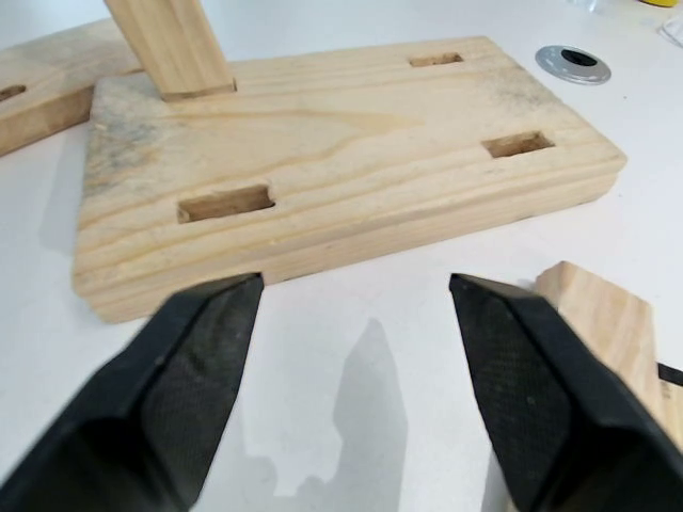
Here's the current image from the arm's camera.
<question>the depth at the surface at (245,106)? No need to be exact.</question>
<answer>The estimated depth of the surface at (245,106) from the camera is 16 cm.</answer>
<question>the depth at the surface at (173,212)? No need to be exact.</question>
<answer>The estimated depth of the surface at (173,212) from the camera is 12 cm.</answer>
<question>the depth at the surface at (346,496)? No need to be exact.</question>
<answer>The estimated depth of the surface at (346,496) from the camera is 10 cm.</answer>
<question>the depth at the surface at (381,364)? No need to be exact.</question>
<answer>The estimated depth of the surface at (381,364) from the camera is 12 cm.</answer>
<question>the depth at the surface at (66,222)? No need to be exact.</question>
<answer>The estimated depth of the surface at (66,222) from the camera is 15 cm.</answer>
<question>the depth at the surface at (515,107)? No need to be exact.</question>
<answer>The estimated depth of the surface at (515,107) from the camera is 17 cm.</answer>
